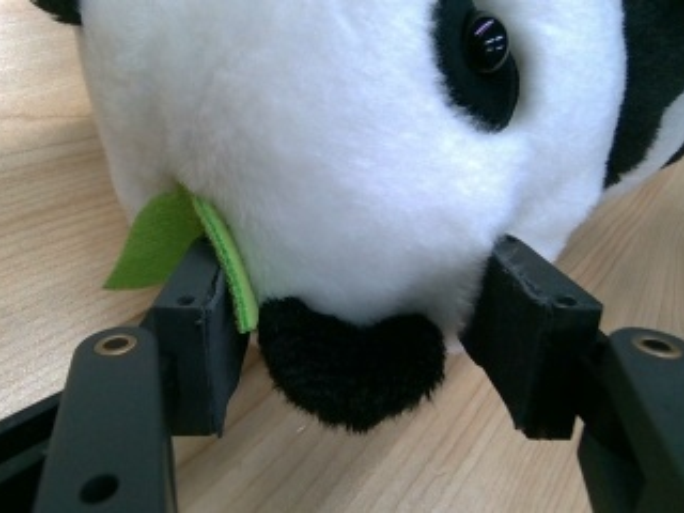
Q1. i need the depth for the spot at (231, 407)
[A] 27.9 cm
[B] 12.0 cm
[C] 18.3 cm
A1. [B]

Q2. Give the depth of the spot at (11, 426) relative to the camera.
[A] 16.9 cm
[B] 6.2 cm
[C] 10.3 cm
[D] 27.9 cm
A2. [B]

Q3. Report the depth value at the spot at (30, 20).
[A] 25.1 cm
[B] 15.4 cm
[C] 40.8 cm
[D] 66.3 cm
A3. [B]

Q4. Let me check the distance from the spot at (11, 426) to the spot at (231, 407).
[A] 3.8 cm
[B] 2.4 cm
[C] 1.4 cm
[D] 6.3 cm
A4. [D]

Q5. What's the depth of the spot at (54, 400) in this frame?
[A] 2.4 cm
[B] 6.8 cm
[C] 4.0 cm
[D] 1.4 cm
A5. [B]

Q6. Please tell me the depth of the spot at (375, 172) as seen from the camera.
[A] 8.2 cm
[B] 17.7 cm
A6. [A]

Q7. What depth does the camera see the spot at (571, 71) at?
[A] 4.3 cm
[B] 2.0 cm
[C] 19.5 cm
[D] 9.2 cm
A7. [D]

